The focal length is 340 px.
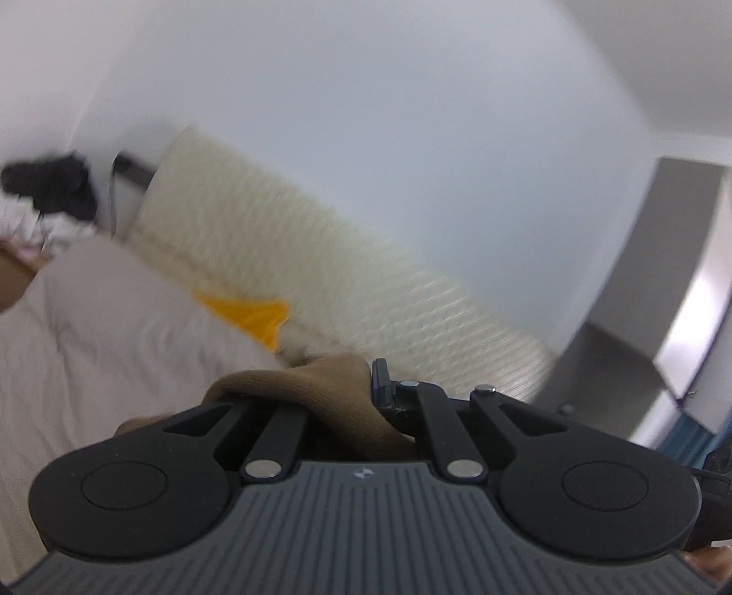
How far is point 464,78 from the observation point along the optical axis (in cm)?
109.6

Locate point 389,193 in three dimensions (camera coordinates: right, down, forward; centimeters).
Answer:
(7.2, -33.6, 116.3)

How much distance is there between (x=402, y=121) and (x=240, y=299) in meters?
0.809

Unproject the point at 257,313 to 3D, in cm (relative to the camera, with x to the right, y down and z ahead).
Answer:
(-33.8, 6.8, 101.2)

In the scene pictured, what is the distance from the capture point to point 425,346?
1251mm

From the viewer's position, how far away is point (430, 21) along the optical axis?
99.1cm

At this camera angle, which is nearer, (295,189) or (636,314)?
(295,189)

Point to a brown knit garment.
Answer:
[320,389]

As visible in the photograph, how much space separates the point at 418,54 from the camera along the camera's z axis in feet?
3.382

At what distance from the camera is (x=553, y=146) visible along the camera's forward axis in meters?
1.262

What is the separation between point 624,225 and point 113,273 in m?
2.229

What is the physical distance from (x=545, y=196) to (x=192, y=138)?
137.8cm

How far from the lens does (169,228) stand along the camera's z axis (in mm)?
930

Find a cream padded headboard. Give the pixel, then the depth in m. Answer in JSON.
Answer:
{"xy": [293, 256], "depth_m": 1.045}

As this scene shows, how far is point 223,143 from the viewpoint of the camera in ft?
3.120

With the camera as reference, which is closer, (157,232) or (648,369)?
(157,232)

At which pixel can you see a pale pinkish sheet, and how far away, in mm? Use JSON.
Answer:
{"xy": [92, 329], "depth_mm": 567}

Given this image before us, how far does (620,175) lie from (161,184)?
2051 mm

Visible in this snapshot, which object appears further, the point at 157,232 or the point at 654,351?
the point at 654,351

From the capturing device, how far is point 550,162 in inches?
50.47

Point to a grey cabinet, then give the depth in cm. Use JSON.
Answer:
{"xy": [650, 283], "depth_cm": 125.1}
